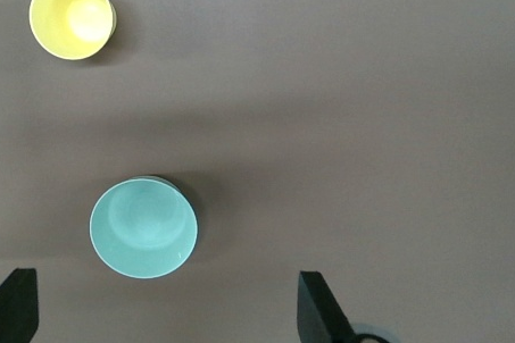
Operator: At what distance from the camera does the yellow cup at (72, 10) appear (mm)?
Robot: 476 mm
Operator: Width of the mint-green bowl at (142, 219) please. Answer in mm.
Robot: 119 mm
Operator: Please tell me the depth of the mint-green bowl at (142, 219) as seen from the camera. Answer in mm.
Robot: 540 mm
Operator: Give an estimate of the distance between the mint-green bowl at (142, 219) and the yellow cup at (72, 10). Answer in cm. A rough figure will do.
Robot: 26 cm
